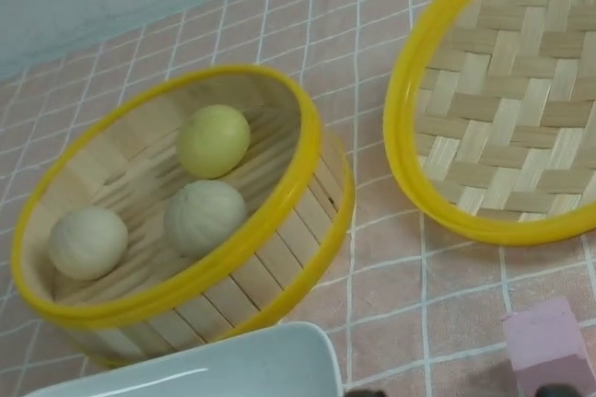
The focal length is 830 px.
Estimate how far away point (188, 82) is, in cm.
62.7
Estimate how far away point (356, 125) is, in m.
0.619
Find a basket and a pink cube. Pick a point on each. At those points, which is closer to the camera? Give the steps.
Basket: pixel (169, 303), depth ≈ 47.8 cm
Pink cube: pixel (542, 331), depth ≈ 39.8 cm
Comparison: 39.8 < 47.8
Answer: pink cube
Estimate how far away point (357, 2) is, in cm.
73.4
